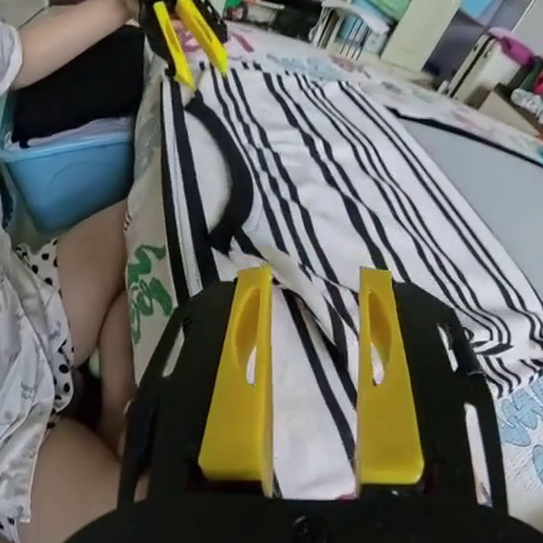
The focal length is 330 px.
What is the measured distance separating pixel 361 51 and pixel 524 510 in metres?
2.671

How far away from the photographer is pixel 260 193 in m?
0.304

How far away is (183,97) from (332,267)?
28.3 cm

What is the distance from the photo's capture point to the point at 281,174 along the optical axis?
33.1cm

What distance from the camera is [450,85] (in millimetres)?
1984

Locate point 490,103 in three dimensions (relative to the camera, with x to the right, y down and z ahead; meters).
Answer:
(1.240, -1.003, 1.530)

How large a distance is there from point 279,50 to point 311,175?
43.9 centimetres

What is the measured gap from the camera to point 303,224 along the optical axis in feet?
0.964

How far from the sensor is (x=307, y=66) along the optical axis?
1.916 ft

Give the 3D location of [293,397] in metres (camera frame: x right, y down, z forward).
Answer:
(0.012, 0.079, 0.201)

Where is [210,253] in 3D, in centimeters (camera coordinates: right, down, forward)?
(-4.5, -1.3, 24.2)

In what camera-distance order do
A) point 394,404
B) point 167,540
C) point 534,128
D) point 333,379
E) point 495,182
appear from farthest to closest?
point 534,128
point 495,182
point 333,379
point 394,404
point 167,540

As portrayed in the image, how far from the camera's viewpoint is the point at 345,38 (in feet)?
6.640

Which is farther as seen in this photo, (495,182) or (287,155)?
(495,182)

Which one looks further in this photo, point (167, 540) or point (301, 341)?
point (301, 341)

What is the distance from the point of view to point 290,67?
0.550m

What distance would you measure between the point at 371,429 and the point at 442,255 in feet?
1.010

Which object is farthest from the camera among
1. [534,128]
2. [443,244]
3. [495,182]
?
[534,128]

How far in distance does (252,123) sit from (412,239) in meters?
0.229

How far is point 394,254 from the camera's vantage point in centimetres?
30.3

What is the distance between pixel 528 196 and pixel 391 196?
433mm

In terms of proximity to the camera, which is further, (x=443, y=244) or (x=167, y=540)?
(x=443, y=244)

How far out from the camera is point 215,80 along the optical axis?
42.9cm
